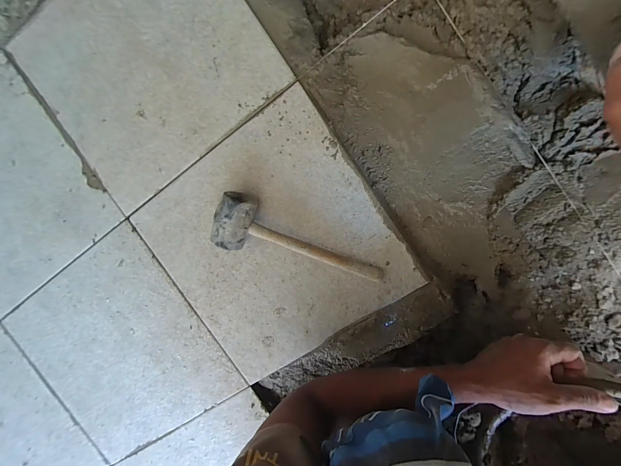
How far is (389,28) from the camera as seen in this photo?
0.446m

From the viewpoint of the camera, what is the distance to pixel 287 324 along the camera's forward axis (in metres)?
0.514

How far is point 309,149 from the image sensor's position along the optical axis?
462 mm

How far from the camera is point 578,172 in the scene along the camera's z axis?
1.401 feet

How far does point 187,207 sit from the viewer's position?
507 millimetres

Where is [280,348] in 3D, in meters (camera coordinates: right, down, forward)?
(-0.057, 0.220, 0.526)

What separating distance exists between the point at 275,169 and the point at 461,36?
0.347m

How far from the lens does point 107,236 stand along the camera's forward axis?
0.529 metres

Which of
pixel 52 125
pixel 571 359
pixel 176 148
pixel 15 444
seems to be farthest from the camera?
pixel 15 444

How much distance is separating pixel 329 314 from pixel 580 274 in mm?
444

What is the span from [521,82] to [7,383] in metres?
1.197

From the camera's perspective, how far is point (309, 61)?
1.480ft

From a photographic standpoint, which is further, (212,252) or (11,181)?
(11,181)

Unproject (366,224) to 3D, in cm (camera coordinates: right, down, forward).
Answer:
(9.6, -1.4, 46.9)

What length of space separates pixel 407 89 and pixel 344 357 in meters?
0.478

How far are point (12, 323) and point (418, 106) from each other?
922mm

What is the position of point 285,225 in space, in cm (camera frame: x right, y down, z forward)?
(-4.4, -1.3, 48.6)

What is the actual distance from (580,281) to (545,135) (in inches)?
10.53

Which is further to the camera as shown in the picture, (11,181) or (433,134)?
(11,181)

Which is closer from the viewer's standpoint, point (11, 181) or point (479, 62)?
point (479, 62)

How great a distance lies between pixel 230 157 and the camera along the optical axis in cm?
48.3

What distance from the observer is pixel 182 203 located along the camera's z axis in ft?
1.661

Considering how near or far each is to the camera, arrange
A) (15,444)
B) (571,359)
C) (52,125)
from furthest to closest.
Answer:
(15,444) → (52,125) → (571,359)
